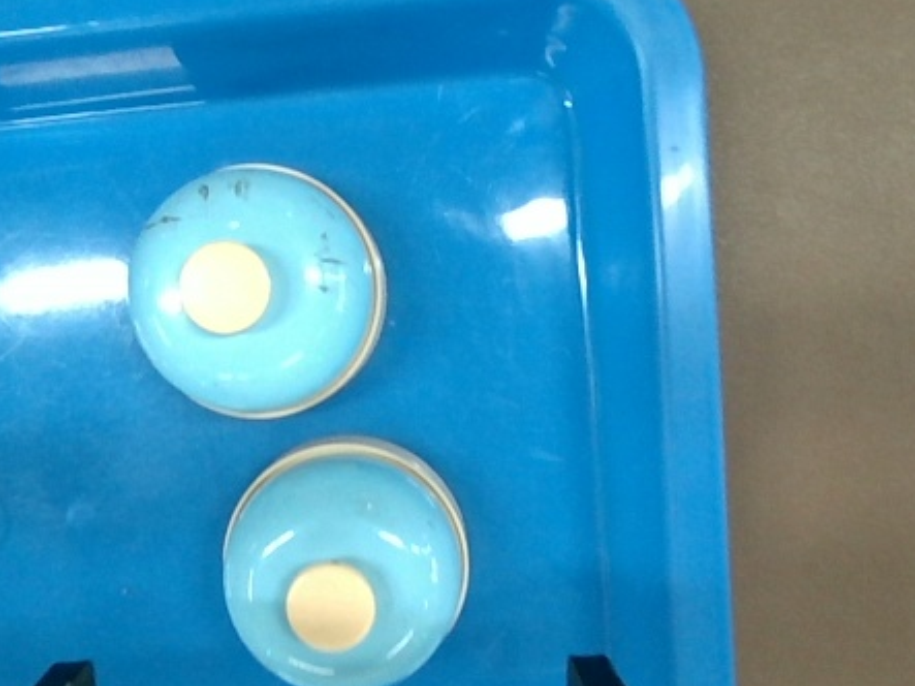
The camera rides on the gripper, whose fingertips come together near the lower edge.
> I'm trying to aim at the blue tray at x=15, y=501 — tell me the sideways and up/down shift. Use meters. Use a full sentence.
0.09 m to the left and 0.02 m up should do it.
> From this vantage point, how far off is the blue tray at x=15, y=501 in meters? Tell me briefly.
0.22 m from the camera.
